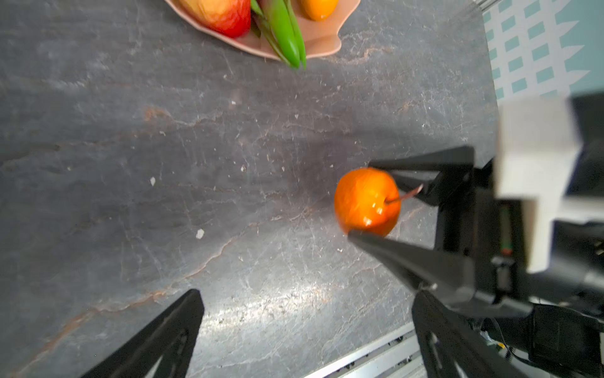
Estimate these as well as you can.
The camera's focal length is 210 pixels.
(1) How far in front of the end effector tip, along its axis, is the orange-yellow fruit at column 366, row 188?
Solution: approximately 8.8 centimetres
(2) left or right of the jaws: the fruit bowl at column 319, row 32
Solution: right
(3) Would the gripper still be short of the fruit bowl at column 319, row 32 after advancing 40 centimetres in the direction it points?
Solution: no
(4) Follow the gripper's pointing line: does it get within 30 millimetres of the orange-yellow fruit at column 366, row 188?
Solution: no
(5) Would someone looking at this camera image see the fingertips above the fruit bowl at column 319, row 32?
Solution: no
